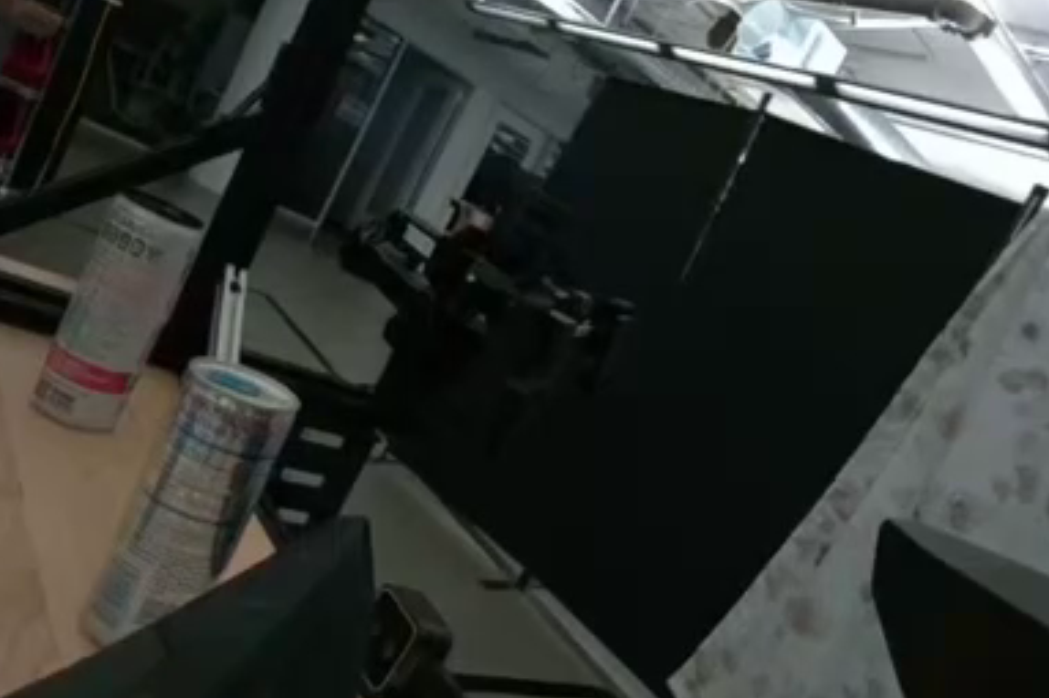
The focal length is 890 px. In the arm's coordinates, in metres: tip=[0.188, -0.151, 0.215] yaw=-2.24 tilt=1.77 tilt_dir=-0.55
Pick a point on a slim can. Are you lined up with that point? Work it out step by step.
Slim can: pixel (212, 461)
Where the gripper would land if lowered vertically: below the picture
Error right in the picture ≈ -0.125 m
Error up in the picture ≈ 0.279 m
Picture right, in the arm's axes = (cos(yaw), sin(yaw)) = (cos(-2.24), sin(-2.24)) = (-0.620, -0.784)
Picture up, in the arm's axes = (-sin(yaw), cos(yaw)) = (0.784, -0.620)
Move = error right × picture right + error up × picture up = -0.125 × (-0.620, -0.784) + 0.279 × (0.784, -0.620) = (0.296, -0.075) m
New position = tip + move = (0.188, -0.151) + (0.296, -0.075) = (0.484, -0.226) m
Distance to move = √(0.296² + (-0.075)²) = 0.305 m
Lined up (within 0.02 m)? 0.305 ≥ 0.02, so no
